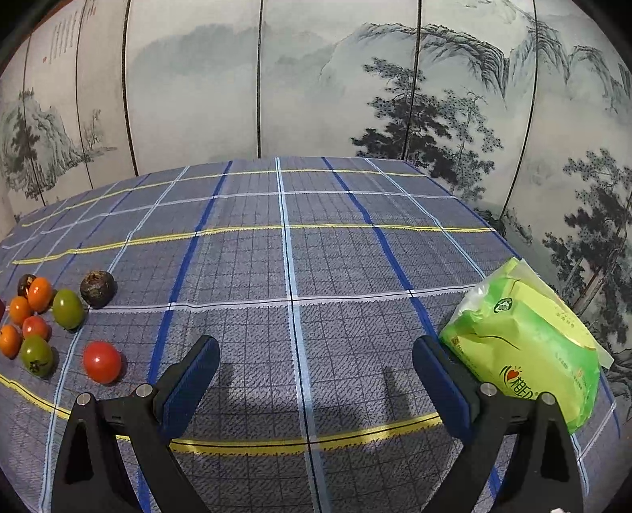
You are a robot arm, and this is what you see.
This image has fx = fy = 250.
1. Quick one: depth of the spot at (317,368)?
14.7 cm
2. Which has the larger depth value, the spot at (296,248) or the spot at (296,363)?
the spot at (296,248)
3. need distance the spot at (317,368) to the spot at (458,219)
31.6 cm
4. Compute the depth of the spot at (188,188) in camera coordinates.
38.3 cm
5. Check which of the spot at (458,219) and the spot at (249,320) is farther from the camera.
the spot at (458,219)
6. Checking: how far is the spot at (105,297) from my camera right now?
16.7 cm
